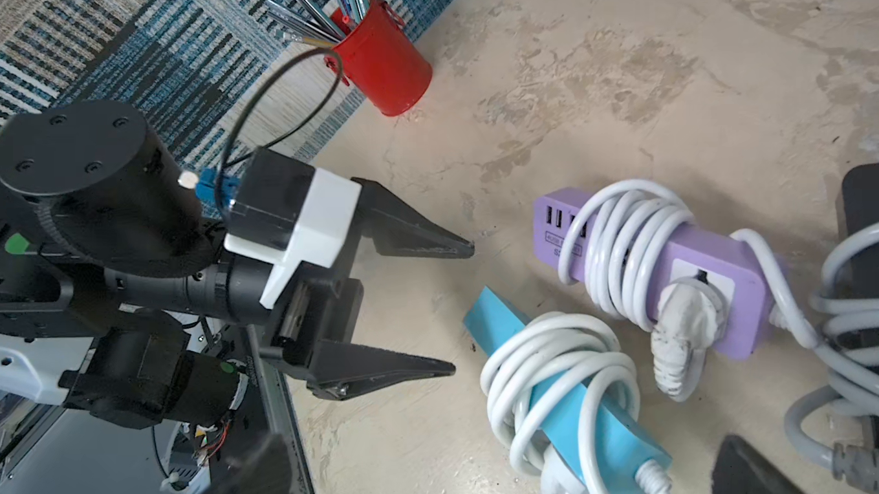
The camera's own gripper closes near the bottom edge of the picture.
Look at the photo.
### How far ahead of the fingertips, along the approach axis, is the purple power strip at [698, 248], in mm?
145

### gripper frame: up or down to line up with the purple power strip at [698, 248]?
down

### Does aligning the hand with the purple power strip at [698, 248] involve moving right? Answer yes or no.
Yes

